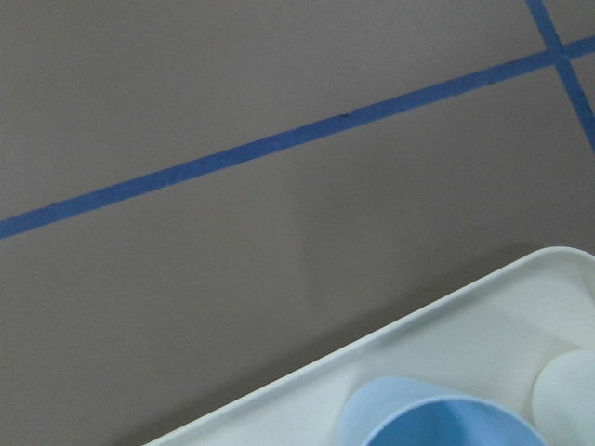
camera depth of the spot at pixel x=245, y=110:
24.7 cm
camera depth of the spot at pixel x=267, y=345:
22.9 cm
camera depth of the spot at pixel x=592, y=108:
25.5 cm
camera depth of the spot at pixel x=63, y=247:
23.2 cm
camera depth of the spot at pixel x=185, y=399:
22.3 cm
camera depth of the spot at pixel x=342, y=119:
24.9 cm
Euclidean the spot at pixel x=185, y=399–the spot at pixel x=245, y=110:
16.0 cm
the spot at pixel x=11, y=86 camera depth:
24.5 cm
